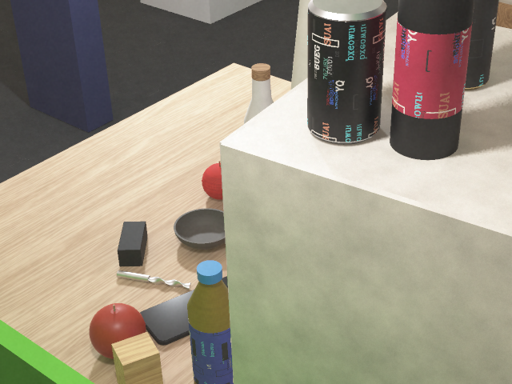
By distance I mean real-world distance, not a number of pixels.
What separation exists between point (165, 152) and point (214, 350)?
2.096 ft

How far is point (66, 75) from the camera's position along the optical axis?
3.143 m

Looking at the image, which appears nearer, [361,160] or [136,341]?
[361,160]

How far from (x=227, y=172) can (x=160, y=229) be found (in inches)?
25.48

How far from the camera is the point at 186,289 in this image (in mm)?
1295

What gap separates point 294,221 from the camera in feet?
2.551

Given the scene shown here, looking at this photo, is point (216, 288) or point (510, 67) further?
point (216, 288)

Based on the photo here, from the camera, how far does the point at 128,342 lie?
1105mm

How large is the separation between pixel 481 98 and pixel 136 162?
0.875 metres

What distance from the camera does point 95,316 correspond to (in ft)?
3.800

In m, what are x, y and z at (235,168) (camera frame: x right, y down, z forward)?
(-0.018, -0.021, 0.788)

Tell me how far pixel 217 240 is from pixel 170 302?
5.45 inches

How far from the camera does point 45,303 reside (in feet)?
4.188

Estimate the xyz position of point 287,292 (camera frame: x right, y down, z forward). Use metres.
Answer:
(0.030, 0.095, 0.828)

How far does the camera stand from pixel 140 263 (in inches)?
52.80

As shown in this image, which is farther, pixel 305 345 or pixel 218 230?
pixel 218 230

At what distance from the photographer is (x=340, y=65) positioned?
2.407 ft
